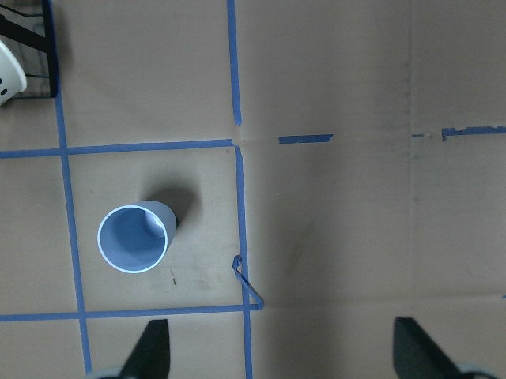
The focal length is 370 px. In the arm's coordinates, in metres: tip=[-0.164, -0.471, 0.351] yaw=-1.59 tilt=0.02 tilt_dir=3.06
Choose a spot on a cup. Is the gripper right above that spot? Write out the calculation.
Cup: pixel (136, 233)
Going straight down, the gripper lands at: (264, 200)
Gap right in the picture ≈ -0.174 m
Gap up in the picture ≈ -0.041 m
Picture right, in the arm's axes = (cos(yaw), sin(yaw)) = (cos(-1.59), sin(-1.59)) = (-0.019, -1.000)
Picture up, in the arm's axes = (-sin(yaw), cos(yaw)) = (1.000, -0.019)
Move = gap right × picture right + gap up × picture up = -0.174 × (-0.019, -1.000) + (-0.041) × (1.000, -0.019) = (-0.038, 0.175) m
Target = tip + move = (-0.164, -0.471) + (-0.038, 0.175) = (-0.202, -0.296) m
Length of the move = √((-0.038)² + 0.175²) = 0.179 m
Lined up (within 0.02 m)? 0.179 ≥ 0.02, so no
